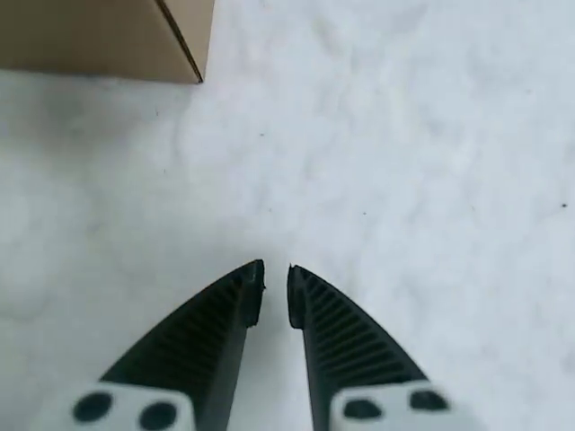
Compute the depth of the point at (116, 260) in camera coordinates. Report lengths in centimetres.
approximately 15.7 centimetres

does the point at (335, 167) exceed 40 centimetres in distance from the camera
no

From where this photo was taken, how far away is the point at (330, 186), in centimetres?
approximately 16.3 centimetres

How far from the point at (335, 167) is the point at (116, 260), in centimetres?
approximately 9.3 centimetres

